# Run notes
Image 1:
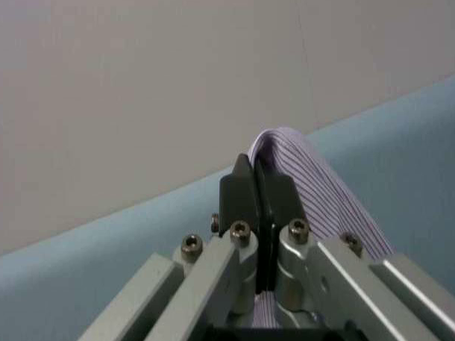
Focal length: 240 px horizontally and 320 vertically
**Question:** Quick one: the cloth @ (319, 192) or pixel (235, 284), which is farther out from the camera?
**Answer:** cloth @ (319, 192)

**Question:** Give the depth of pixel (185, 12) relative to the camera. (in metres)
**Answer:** 0.474

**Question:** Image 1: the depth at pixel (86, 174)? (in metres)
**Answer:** 0.526

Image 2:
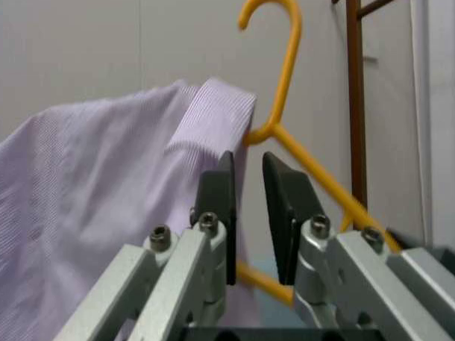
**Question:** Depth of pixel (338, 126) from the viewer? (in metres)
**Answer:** 0.883

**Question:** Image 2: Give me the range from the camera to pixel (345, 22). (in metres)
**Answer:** 0.906

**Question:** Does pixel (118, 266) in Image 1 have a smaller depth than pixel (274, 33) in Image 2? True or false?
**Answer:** true

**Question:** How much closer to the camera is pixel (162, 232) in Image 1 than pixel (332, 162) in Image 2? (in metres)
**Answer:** 0.371

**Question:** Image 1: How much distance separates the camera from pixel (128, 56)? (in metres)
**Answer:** 0.489

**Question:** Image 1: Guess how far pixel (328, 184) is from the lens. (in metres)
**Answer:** 0.151

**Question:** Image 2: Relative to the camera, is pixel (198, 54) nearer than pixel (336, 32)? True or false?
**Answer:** true

